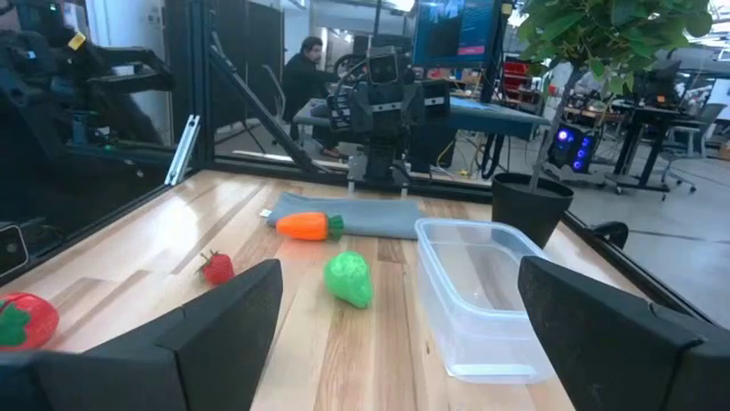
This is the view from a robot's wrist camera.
With respect to the fingers, the orange carrot at [305, 226] is located on the left.
The gap from the gripper tips to the small strawberry at [217, 270] is around 33 centimeters.
The approach-axis offset between the TCP and the orange carrot at [305, 226] is 37 centimeters.
